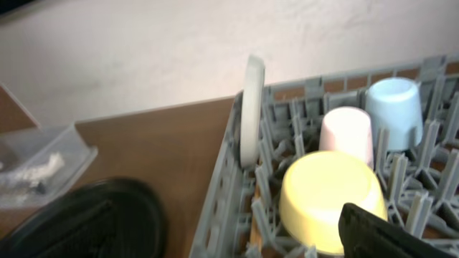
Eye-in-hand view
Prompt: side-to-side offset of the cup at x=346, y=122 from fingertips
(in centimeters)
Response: 15.2 cm to the right

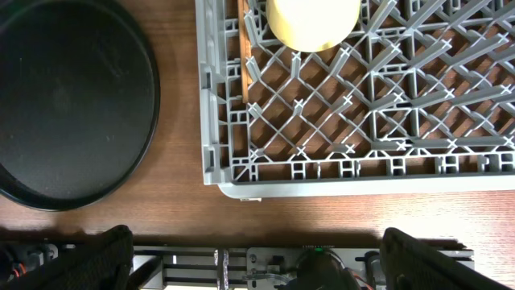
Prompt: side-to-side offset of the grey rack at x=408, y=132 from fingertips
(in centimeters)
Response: 21.1 cm to the right

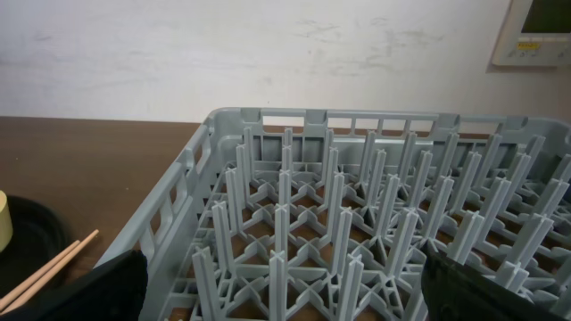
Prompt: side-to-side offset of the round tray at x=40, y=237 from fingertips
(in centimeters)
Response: 27.4 cm to the left

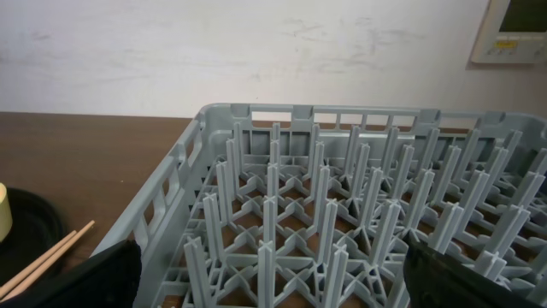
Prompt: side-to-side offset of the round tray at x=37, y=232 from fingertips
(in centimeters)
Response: 27.3 cm to the left

